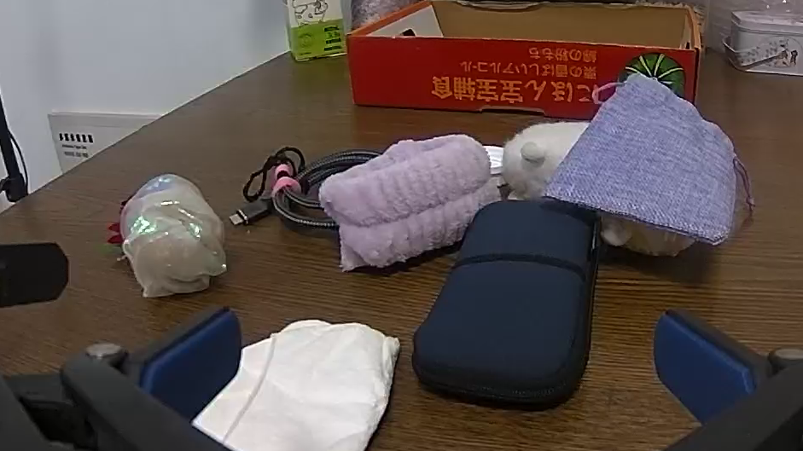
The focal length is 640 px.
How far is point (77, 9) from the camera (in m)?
1.120
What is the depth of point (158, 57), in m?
1.102
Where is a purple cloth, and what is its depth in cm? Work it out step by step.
Pixel: (416, 196)
Edges: (337, 222), (490, 171)
Size in pixels = √((490 - 337)² + (222 - 171)²) = 161 px
Physical size ≈ 8.9 cm
Distance = focal length · physical size / size in pixels = 640 · 8.9 / 161 = 35.4 cm
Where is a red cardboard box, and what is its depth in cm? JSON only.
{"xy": [540, 58], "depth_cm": 53.6}
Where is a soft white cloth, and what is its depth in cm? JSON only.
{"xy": [303, 404], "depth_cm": 23.3}
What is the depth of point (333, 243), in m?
0.375
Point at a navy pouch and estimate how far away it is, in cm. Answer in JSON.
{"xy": [502, 335], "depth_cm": 24.8}
